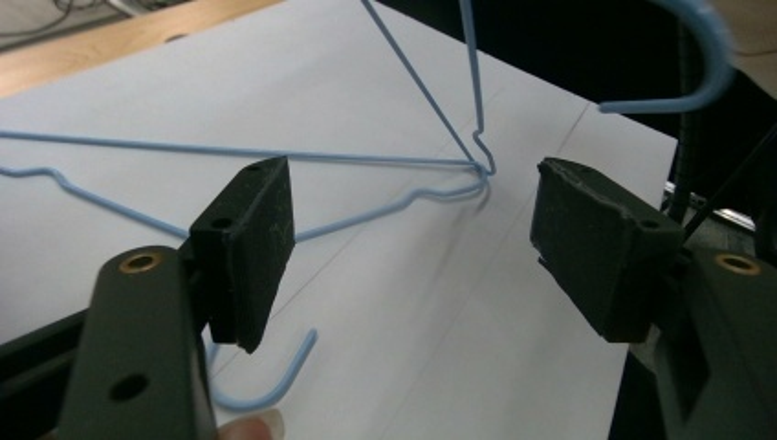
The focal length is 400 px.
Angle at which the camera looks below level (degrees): 49
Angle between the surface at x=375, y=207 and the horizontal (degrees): 0
